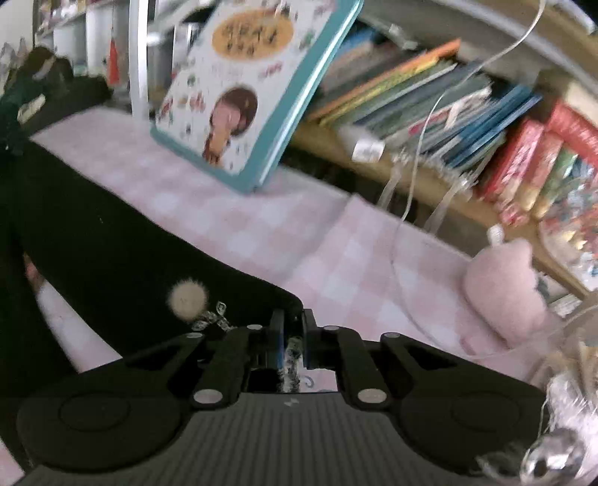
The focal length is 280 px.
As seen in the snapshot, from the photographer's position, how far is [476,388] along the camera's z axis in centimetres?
5.0

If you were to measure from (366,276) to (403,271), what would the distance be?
1.83 inches

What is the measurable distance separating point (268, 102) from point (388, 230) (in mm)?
206

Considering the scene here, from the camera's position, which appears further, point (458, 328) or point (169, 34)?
point (169, 34)

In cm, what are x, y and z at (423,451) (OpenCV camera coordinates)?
(2.4, 3.6, 3.6)

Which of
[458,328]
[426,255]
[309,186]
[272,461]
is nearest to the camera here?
[272,461]

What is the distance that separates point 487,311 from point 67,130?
0.792 metres

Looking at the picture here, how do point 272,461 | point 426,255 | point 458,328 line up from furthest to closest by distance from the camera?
1. point 426,255
2. point 458,328
3. point 272,461

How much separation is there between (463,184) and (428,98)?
0.431ft

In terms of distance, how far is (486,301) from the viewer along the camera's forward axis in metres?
0.247

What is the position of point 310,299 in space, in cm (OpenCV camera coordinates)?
(1.8, 4.3, 23.6)

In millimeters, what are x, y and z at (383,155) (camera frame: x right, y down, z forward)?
(134, -131, 365)

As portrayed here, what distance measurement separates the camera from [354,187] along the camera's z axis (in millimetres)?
388

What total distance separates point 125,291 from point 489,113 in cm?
45.9

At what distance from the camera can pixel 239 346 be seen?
81 millimetres

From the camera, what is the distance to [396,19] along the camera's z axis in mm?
296

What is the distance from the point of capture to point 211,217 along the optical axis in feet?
0.950

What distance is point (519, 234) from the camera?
300 mm

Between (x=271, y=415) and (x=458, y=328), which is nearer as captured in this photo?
(x=271, y=415)

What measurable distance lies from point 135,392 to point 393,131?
1.321 ft

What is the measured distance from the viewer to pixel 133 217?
249 millimetres

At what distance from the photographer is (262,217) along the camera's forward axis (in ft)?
0.992
